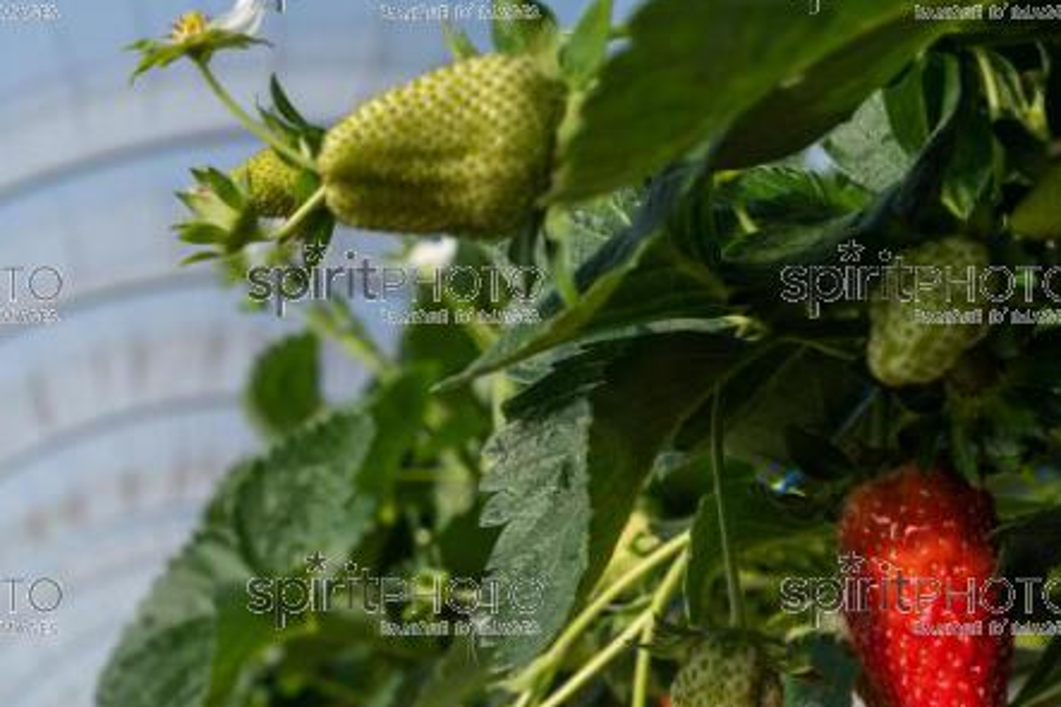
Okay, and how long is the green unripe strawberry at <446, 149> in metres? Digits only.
0.036
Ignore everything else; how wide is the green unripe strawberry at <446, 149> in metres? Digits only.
0.024
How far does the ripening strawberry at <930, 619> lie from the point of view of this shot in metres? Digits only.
0.432
